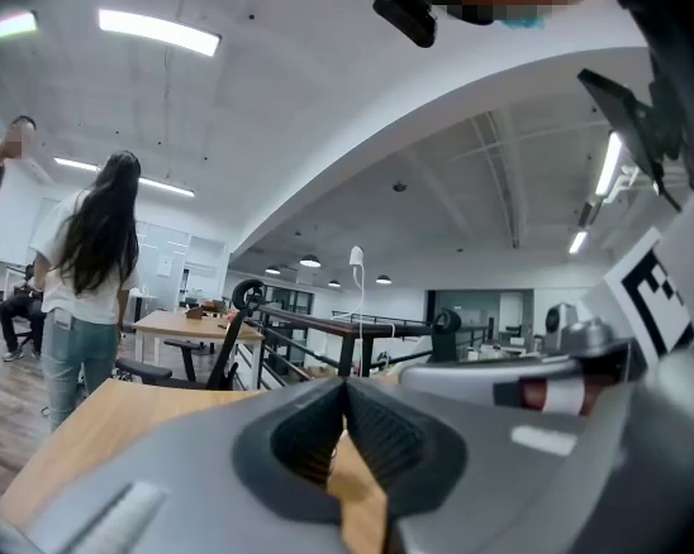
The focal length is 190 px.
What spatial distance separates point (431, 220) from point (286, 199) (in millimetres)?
3452

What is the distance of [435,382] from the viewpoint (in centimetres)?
9.8

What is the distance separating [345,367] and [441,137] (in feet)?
9.575

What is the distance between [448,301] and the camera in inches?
213.04

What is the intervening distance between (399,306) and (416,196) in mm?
3225

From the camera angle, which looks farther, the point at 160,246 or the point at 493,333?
the point at 493,333

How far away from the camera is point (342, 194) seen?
358.0 cm

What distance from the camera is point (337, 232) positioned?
511.8 cm

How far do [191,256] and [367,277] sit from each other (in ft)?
15.884

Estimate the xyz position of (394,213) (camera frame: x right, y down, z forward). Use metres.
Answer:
(1.051, -1.413, 4.069)

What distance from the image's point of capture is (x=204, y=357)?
98.74 inches

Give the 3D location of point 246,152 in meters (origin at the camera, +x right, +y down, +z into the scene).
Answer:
(-1.714, -2.181, 2.736)

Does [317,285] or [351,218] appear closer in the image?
[351,218]

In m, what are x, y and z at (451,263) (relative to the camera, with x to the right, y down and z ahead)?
(3.030, -0.396, 5.197)

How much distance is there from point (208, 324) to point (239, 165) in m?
3.119

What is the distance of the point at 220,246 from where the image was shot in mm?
4150

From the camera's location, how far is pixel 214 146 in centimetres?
251.5

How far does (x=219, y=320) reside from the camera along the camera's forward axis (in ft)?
5.817

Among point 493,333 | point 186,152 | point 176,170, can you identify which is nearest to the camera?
point 186,152

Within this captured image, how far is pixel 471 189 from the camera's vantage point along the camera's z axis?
2943 millimetres

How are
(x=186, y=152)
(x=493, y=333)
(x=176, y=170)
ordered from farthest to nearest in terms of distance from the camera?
(x=493, y=333), (x=176, y=170), (x=186, y=152)

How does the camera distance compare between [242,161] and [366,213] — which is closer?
[242,161]

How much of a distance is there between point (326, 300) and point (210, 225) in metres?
3.743
